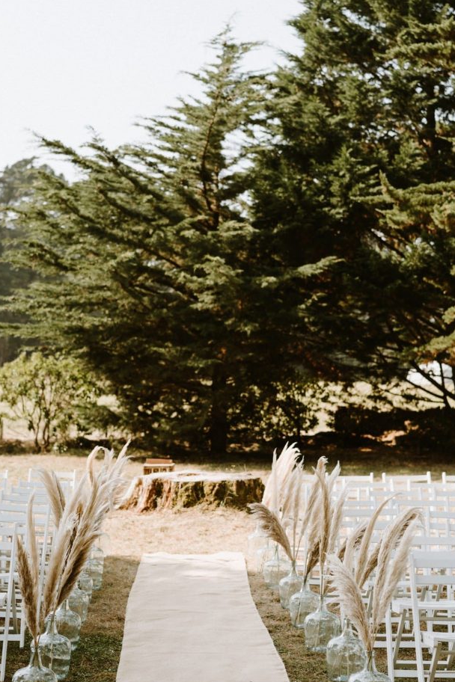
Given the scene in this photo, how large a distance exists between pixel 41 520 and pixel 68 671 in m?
1.77

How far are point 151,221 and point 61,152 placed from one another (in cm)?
257

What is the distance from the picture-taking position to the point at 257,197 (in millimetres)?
18356

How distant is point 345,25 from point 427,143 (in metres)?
3.72

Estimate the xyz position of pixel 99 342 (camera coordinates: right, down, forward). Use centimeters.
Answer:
(-304, 3, 1811)

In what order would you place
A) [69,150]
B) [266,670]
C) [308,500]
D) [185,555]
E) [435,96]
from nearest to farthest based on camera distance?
[266,670] < [308,500] < [185,555] < [69,150] < [435,96]

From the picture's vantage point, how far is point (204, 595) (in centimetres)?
721

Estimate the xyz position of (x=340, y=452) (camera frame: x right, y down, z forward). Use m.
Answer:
(2.87, 2.84, 19.41)

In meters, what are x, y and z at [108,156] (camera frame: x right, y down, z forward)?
(-2.58, -4.00, 16.58)

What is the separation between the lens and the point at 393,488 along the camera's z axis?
8.93 m

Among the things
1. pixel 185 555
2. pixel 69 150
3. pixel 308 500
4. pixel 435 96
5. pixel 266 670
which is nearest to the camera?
pixel 266 670

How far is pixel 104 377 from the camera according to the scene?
18.3m

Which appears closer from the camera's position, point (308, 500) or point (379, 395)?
point (308, 500)

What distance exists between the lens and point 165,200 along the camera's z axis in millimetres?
17521

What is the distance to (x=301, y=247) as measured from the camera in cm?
1912

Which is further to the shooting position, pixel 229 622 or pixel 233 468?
pixel 233 468

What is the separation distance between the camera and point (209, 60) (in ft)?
52.1

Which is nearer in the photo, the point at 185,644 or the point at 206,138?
the point at 185,644

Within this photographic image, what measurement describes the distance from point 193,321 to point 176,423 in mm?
2429

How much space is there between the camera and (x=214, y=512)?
37.4 feet

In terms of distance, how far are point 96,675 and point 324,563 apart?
195 centimetres

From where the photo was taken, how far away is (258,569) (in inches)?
334

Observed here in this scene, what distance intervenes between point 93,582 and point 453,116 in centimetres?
1642
